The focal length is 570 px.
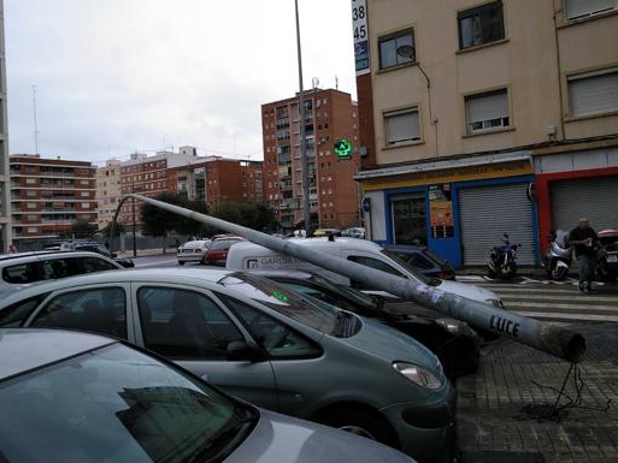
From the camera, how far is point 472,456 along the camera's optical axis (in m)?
4.22

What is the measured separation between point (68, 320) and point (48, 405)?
2.22 meters

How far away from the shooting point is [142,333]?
3.90 meters

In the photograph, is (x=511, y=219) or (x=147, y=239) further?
(x=147, y=239)

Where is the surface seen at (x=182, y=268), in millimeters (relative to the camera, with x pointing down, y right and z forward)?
(291, -985, 4384)

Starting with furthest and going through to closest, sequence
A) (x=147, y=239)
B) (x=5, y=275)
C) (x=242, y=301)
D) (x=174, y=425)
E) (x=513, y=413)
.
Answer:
(x=147, y=239)
(x=5, y=275)
(x=513, y=413)
(x=242, y=301)
(x=174, y=425)

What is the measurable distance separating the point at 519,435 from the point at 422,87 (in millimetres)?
18346

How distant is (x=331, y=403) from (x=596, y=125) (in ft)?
56.3

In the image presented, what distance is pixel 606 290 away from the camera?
12874mm

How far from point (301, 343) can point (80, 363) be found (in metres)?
1.64

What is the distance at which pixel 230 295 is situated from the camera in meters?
3.88

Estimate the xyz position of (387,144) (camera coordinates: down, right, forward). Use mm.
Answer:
(-3420, 3083, 22361)

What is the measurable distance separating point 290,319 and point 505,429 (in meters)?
2.18

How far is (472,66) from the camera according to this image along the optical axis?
2010 centimetres

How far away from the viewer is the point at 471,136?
20099mm

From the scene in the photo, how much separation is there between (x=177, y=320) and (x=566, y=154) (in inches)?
670

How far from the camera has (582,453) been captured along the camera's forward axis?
411 centimetres

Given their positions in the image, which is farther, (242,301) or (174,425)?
(242,301)

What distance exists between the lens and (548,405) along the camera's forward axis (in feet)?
16.8

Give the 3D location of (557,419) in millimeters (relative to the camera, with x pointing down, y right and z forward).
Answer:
(1583, 2089, 4803)

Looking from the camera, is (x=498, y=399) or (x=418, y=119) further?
(x=418, y=119)

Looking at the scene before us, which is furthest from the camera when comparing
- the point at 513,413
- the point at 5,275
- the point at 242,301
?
the point at 5,275

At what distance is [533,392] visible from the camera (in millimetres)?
5594
